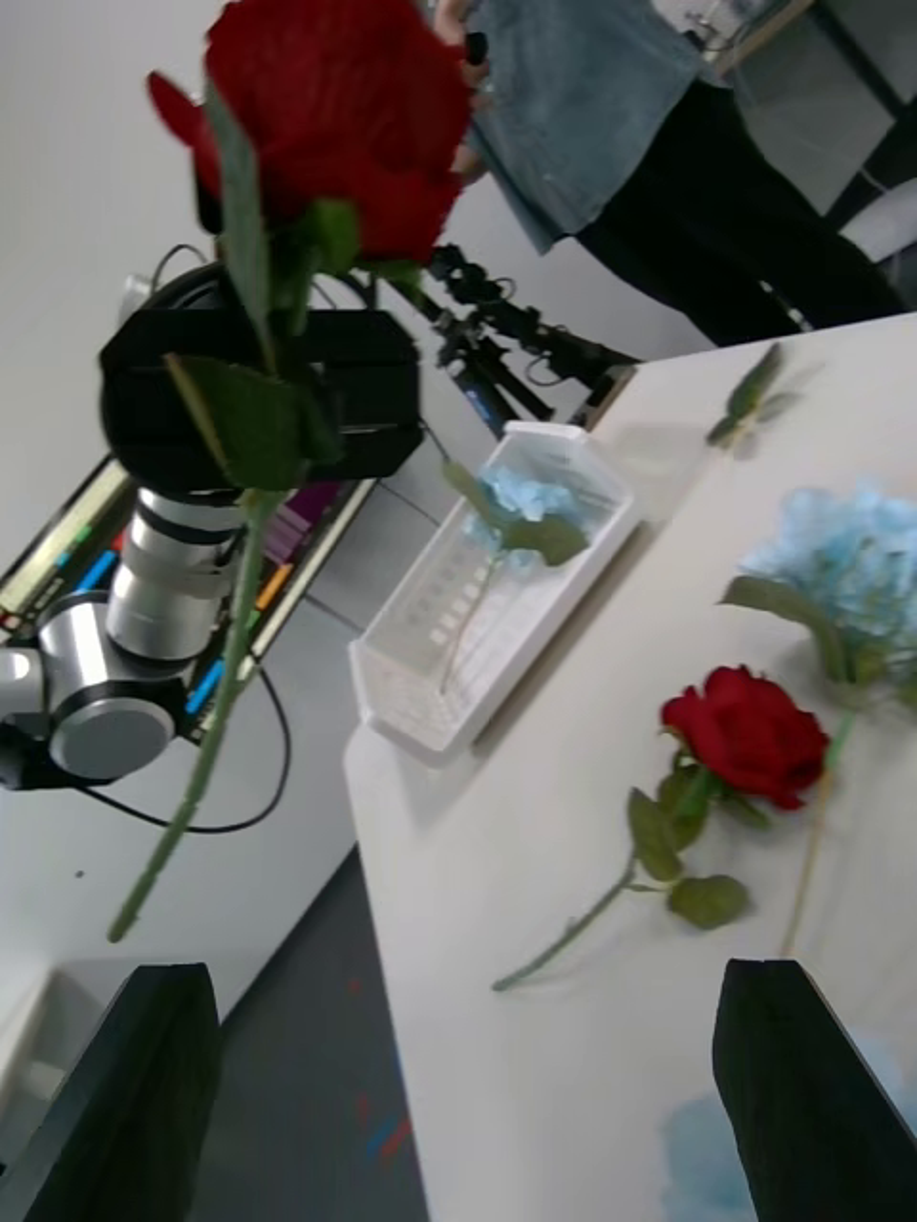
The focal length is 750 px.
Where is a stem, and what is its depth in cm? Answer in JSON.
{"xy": [625, 881], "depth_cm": 47.9}
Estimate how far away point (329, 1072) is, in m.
2.166
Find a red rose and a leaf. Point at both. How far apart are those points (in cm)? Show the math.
Red rose: pixel (746, 732), depth ~ 41.0 cm
Leaf: pixel (715, 902), depth ~ 43.0 cm
Difference in the image plane ~ 10.2 cm
Depth difference = 43.0 - 41.0 = 2.0 cm
Total distance = sqrt(difference in the image plane**2 + depth difference**2) = sqrt(10.2**2 + 2.0**2) = 10.4 cm
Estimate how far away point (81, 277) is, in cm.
211.5
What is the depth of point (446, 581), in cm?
98.6
